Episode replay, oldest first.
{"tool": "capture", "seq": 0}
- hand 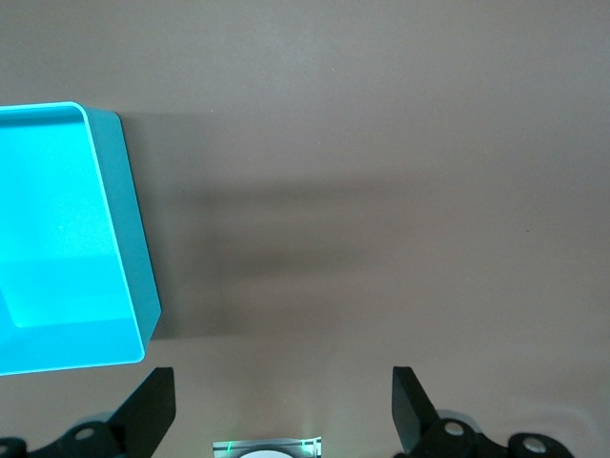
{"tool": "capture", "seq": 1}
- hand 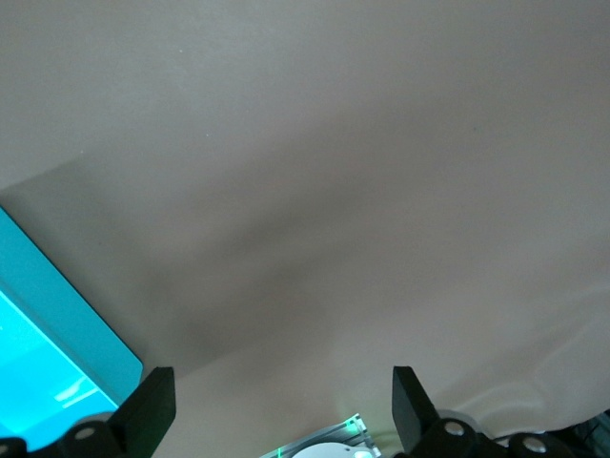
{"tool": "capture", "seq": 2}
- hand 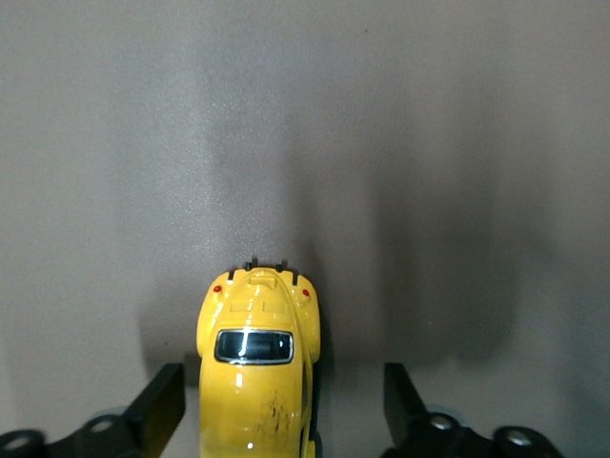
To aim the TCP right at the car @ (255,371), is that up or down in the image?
up
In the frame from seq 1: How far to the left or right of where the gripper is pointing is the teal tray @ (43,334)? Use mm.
left: 276 millimeters
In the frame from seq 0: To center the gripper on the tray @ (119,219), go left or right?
left
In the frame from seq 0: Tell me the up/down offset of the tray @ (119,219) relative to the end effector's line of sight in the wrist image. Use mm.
up: 54 millimeters
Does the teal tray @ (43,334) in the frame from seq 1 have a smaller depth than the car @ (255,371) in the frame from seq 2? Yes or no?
no
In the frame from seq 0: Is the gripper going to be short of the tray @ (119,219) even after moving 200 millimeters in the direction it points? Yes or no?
yes
